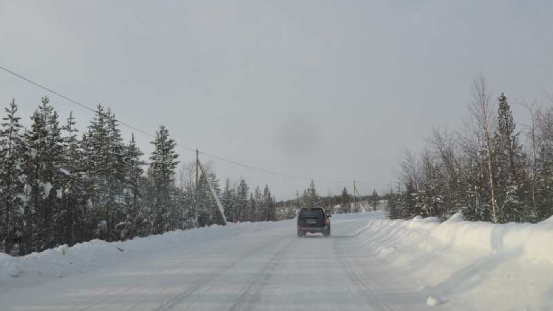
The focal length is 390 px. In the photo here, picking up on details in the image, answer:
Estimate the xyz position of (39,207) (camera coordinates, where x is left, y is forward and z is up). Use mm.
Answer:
(21614, 35400, -4701)

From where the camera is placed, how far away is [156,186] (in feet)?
174

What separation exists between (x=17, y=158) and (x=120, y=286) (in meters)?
33.5

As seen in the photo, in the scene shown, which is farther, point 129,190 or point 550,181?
point 129,190

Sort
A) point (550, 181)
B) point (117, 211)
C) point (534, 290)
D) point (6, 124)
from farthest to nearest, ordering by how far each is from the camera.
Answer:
point (117, 211)
point (6, 124)
point (550, 181)
point (534, 290)

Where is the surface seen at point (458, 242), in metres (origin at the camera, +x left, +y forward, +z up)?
(-4.75, 10.10, -2.26)

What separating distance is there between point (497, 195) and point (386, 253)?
58.7 ft

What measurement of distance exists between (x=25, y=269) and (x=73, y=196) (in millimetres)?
33965

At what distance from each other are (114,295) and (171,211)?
2222 inches

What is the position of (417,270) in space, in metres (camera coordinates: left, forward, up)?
(-3.41, 9.35, -2.78)

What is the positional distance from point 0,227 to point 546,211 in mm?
41739

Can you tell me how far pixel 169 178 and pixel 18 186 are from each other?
73.4 feet

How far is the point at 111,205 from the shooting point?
42864mm

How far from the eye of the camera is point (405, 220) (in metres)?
21.3

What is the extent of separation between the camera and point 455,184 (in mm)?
31153

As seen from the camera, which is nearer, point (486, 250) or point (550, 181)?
point (486, 250)

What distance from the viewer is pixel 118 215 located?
4404 centimetres

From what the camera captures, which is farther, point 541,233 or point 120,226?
point 120,226

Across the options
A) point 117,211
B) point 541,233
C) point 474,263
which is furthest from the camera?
point 117,211

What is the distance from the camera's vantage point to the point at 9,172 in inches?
1321

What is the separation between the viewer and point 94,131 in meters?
46.6

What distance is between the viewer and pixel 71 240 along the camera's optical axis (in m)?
39.8

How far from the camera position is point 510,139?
34068 mm
